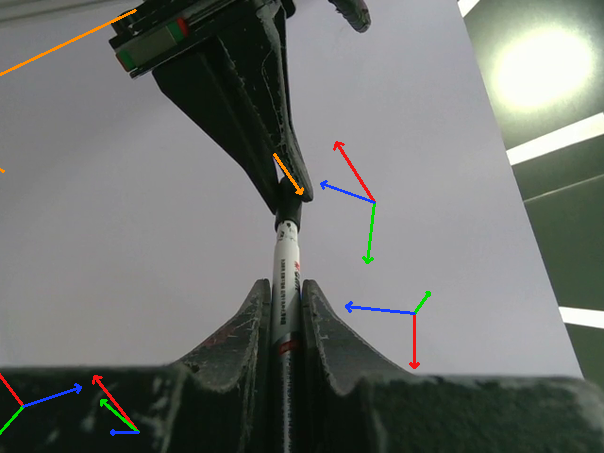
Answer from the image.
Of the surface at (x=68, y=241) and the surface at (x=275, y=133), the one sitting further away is the surface at (x=68, y=241).
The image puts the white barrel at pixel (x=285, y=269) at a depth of 141 millimeters.
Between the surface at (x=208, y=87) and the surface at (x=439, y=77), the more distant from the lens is the surface at (x=439, y=77).
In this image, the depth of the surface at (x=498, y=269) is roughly 747 millimeters.
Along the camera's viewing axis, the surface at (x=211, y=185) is 696 millimeters out.
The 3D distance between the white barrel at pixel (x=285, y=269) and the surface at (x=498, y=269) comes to 712 millimeters.
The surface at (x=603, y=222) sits 980 millimeters from the camera.
